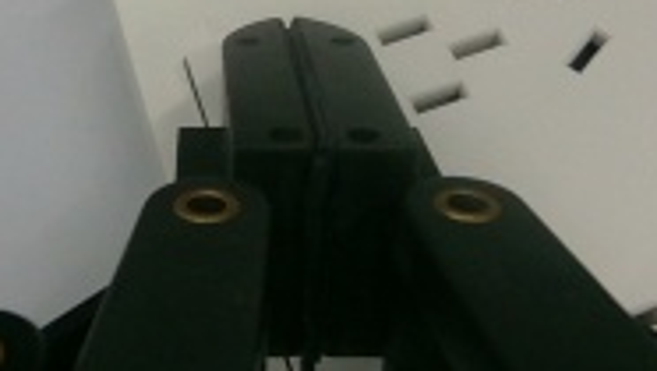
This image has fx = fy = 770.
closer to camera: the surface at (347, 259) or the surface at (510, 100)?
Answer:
The surface at (347, 259)
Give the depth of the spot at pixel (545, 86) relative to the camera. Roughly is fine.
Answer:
12cm
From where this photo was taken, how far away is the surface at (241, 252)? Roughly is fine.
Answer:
7cm
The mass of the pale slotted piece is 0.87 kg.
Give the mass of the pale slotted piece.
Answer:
0.87 kg
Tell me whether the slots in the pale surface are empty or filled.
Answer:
They look empty
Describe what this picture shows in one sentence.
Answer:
A black two-fingered gripper with brass-coloured rings at its joints is held with its fingers together over a pale surface that has several small rectangular slots.
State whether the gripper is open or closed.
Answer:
Closed
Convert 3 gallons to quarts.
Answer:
12 quarts
